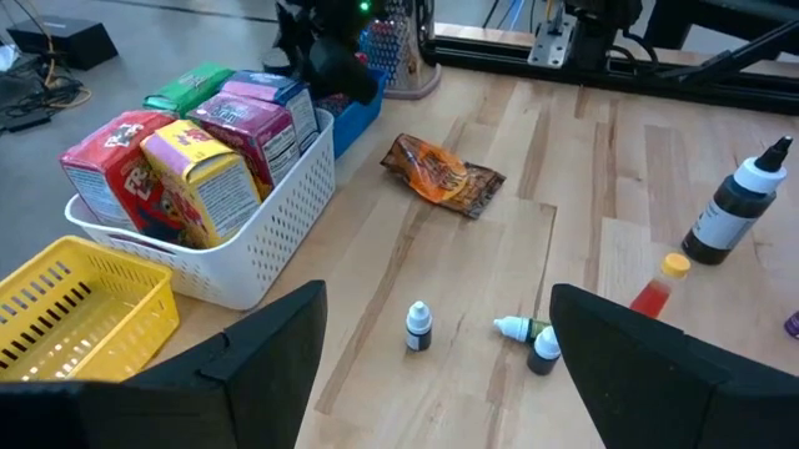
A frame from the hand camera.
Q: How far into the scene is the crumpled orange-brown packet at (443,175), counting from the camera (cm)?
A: roughly 43.0 centimeters
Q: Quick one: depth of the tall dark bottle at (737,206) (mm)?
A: roughly 310 millimeters
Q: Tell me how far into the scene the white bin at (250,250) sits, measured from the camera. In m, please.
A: roughly 0.300 meters
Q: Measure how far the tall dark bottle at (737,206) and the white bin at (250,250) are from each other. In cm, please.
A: roughly 37.4 centimeters
